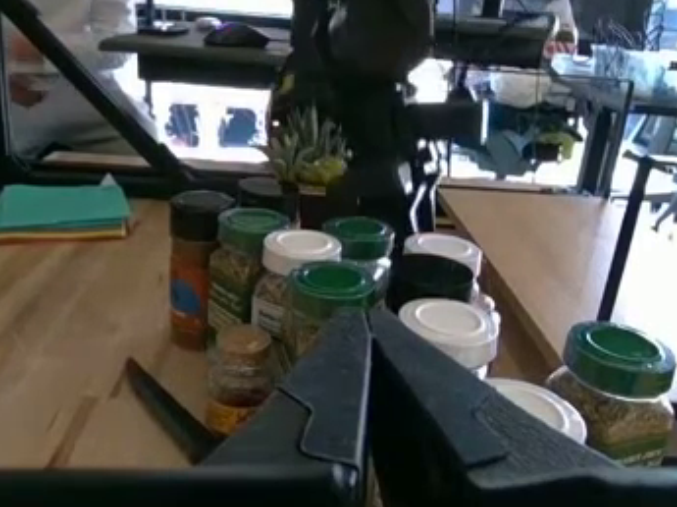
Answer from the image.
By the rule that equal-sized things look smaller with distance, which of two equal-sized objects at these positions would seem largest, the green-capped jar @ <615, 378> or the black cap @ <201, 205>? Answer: the green-capped jar
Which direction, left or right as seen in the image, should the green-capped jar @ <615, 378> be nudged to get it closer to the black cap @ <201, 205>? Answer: left
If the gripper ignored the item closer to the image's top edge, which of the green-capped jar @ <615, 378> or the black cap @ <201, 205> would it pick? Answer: the green-capped jar
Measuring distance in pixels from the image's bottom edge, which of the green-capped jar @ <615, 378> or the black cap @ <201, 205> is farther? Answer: the black cap
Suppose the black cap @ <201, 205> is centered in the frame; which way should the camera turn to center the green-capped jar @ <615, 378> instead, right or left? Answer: right
